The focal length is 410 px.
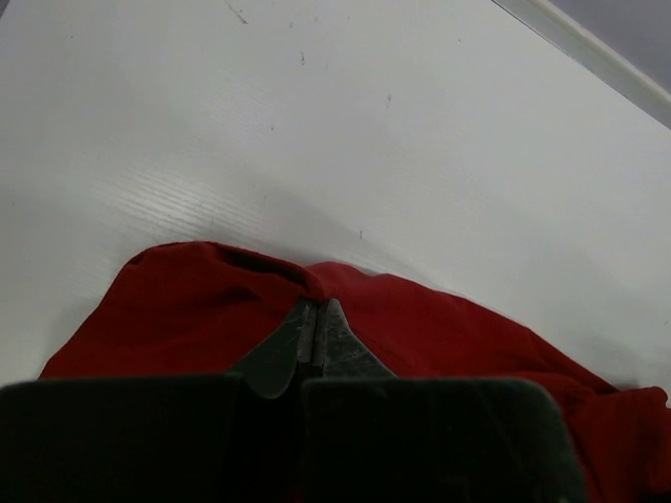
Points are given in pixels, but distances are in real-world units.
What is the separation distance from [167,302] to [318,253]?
0.381 ft

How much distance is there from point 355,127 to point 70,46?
205 millimetres

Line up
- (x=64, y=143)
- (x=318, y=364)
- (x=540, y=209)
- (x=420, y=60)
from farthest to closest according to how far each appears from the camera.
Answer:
(x=540, y=209)
(x=420, y=60)
(x=64, y=143)
(x=318, y=364)

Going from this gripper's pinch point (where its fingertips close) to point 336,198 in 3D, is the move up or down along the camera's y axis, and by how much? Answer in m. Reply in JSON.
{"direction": "up", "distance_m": 0.063}

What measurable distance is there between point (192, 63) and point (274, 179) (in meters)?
0.10

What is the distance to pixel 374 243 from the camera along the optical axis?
337 mm

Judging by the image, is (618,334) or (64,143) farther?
(618,334)

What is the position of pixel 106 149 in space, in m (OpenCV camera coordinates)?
(-0.159, -0.074, 0.279)

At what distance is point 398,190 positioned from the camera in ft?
1.12

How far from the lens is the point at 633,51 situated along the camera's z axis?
40.0 cm

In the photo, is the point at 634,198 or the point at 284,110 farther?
the point at 634,198

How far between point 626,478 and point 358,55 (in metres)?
0.49

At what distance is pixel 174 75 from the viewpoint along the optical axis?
0.950 feet

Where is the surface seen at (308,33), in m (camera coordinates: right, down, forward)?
(-0.023, -0.175, 0.317)

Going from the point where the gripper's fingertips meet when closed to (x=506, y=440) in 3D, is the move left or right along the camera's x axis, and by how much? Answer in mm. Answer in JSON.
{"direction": "right", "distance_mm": 19}

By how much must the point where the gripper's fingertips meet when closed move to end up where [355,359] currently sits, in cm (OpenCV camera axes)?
(0.9, 0.5, -6.4)

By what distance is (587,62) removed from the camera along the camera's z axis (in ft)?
1.31

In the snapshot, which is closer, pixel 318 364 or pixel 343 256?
pixel 318 364

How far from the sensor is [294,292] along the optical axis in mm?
293

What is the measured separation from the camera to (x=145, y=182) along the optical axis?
28.6 cm

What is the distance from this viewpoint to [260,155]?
309 millimetres

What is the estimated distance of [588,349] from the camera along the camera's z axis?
407 mm

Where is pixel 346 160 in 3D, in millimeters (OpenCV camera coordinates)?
(6, -77, 328)

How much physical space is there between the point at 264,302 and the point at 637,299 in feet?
1.27

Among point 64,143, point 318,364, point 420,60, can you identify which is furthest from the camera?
point 420,60

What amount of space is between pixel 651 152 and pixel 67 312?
1.811ft

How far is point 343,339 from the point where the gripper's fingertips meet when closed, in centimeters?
5.1
